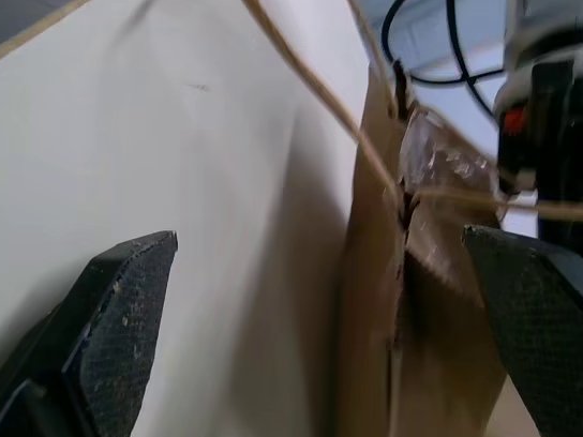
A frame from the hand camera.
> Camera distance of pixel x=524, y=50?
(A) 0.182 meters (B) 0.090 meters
A
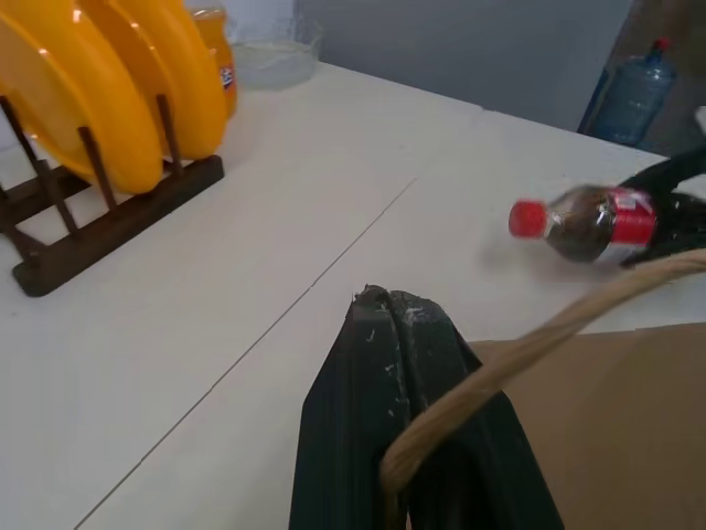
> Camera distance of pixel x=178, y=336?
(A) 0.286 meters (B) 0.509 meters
A
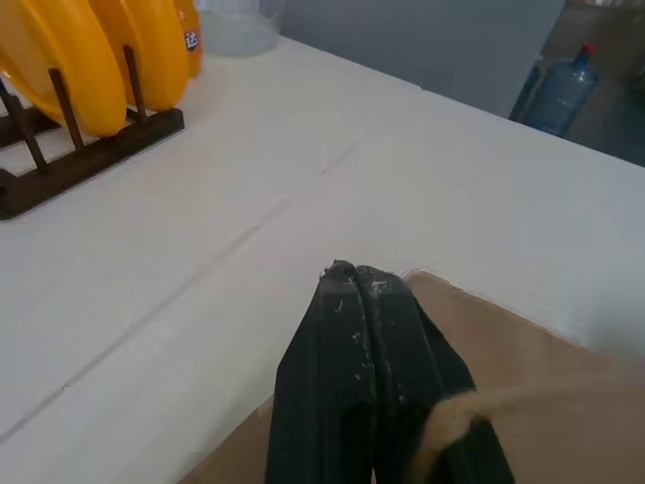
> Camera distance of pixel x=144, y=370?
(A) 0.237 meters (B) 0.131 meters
A
